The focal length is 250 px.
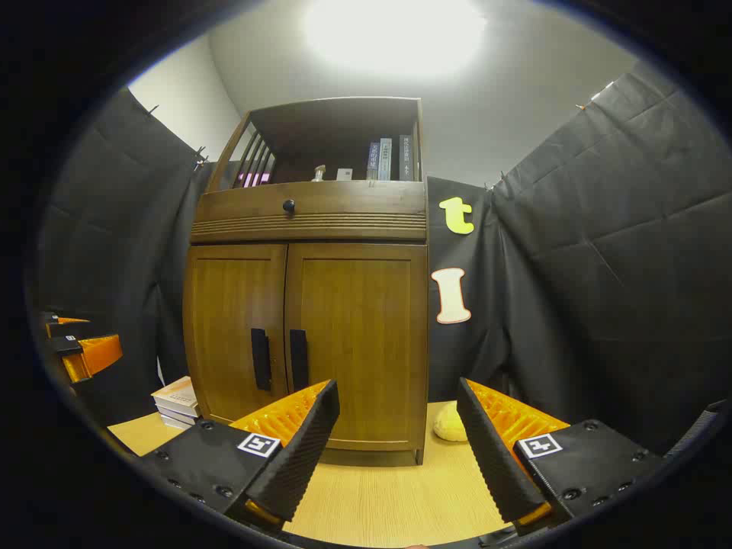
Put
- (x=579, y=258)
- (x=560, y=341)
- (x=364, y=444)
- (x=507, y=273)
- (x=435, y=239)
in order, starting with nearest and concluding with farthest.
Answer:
(x=364, y=444) → (x=579, y=258) → (x=560, y=341) → (x=507, y=273) → (x=435, y=239)

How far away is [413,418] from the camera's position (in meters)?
0.42

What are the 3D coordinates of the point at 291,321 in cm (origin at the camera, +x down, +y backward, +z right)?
(10.0, -44.9, -14.5)

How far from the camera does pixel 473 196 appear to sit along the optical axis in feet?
4.62

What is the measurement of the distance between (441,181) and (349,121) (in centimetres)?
92.7

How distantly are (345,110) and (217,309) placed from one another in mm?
736

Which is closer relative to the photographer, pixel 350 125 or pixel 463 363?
pixel 350 125

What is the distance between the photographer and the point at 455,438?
0.52 metres

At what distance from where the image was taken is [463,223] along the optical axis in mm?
1349

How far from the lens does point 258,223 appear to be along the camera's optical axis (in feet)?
1.56

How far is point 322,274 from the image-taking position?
0.46 m

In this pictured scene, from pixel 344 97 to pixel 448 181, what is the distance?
106.3 cm

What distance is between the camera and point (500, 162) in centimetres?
133.4

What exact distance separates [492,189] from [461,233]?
0.44 meters

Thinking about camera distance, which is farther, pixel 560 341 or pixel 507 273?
pixel 507 273

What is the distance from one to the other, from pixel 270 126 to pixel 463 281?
1.23 metres

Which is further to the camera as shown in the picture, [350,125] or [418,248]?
[350,125]

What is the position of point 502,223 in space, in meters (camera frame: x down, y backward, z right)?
(-0.340, -1.224, 0.772)

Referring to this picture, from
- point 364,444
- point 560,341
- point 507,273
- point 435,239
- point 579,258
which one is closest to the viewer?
point 364,444

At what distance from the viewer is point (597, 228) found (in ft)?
1.70

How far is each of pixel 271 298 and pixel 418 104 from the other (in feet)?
2.40

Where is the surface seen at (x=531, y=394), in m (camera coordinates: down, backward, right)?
(0.605, -0.773, 0.704)

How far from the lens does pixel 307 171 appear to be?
87.7 cm
